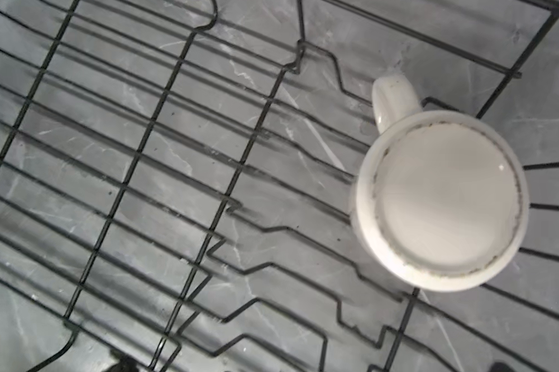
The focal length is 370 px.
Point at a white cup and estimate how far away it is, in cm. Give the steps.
Pixel: (438, 194)
Opposite edges: (424, 288), (458, 113)
Apparent span = sqrt((458 - 424)^2 + (288 - 113)^2) = 178 px
Actual span: about 8.0 cm
Depth = focal length * actual span / apparent span = 370 * 8.0 / 178 = 16.6 cm
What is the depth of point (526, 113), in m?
0.284
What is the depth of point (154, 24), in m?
0.323
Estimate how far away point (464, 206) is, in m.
0.176
